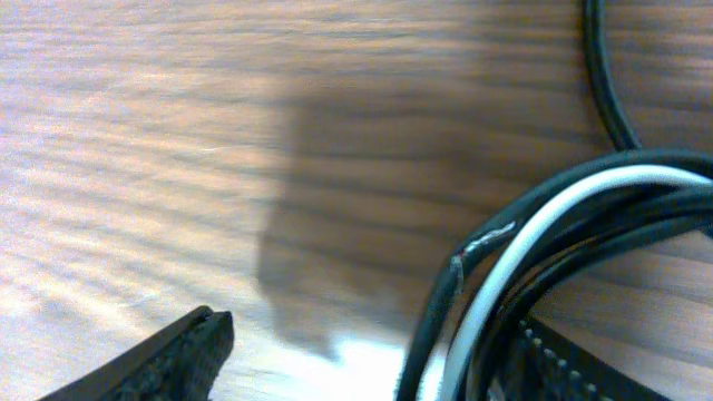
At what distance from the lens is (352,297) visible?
0.107m

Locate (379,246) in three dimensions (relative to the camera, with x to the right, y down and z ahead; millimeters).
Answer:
(6, 13, 103)

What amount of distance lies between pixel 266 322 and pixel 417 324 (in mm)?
49

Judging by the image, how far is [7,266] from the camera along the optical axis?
148 millimetres

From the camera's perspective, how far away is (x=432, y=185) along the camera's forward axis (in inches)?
3.85

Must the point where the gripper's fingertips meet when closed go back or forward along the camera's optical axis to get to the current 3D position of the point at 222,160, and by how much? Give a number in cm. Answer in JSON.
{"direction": "forward", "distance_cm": 2.0}

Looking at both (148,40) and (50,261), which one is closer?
(148,40)

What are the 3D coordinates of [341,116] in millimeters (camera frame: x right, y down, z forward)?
(-5, -24, 103)

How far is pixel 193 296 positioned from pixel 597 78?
0.134 meters

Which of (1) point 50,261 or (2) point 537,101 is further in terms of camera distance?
(1) point 50,261

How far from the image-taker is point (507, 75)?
9.0 cm

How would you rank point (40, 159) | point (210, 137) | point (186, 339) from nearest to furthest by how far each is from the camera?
point (186, 339), point (210, 137), point (40, 159)

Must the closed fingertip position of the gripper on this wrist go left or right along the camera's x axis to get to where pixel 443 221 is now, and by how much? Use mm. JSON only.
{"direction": "right", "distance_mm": 24}

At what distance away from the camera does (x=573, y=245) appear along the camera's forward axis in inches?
3.38

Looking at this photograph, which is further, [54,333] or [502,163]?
[54,333]

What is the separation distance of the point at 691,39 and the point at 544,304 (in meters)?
0.069

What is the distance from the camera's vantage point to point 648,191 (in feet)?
0.263

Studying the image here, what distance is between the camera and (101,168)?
13.0 cm

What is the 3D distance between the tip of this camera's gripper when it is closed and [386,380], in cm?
2.4

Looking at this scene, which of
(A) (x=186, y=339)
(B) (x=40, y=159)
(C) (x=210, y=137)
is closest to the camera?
(A) (x=186, y=339)

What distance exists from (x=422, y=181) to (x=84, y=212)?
0.412ft

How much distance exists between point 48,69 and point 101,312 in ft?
0.305

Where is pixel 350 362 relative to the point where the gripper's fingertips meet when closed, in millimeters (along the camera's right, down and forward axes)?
(-2, 15, 14)

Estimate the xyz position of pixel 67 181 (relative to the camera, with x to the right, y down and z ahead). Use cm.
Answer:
(-11.0, -0.8, 13.5)

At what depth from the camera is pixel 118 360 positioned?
0.215 ft

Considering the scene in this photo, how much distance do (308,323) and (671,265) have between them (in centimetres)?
9.6

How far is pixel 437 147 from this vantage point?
0.317ft
